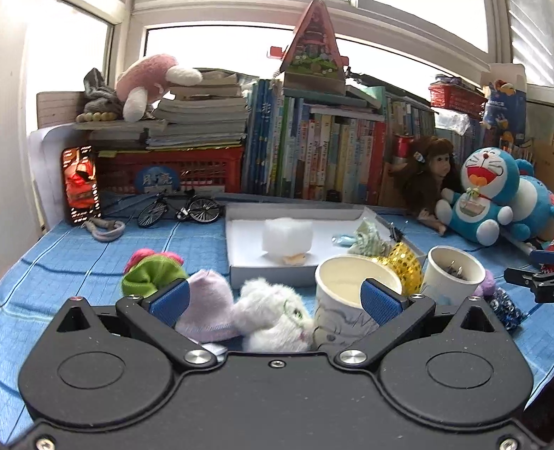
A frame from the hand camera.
Query: Between the white plush at (x=272, y=318) and point (x=274, y=264), which is further from where the shot was taken?
Result: Point (x=274, y=264).
Query: Estimate the real-world distance between point (x=250, y=252) and the white plush at (x=272, y=318).
Result: Roughly 0.189 m.
Query: I want to know how far point (x=186, y=256) is from point (x=274, y=264).
Result: Roughly 0.129 m.
Query: Which is at less depth: point (x=332, y=101) or point (x=186, y=256)?
Result: Point (x=186, y=256).
Query: What's the z-distance of point (x=407, y=12) from the camera?
Result: Roughly 0.596 m.
Query: Not the pixel distance, the real one: how far is point (x=332, y=101) from point (x=407, y=12)?
Result: Roughly 0.533 m.
Query: Between point (x=195, y=269) and point (x=250, y=252), which is further from where the shot was taken?
Result: Point (x=250, y=252).
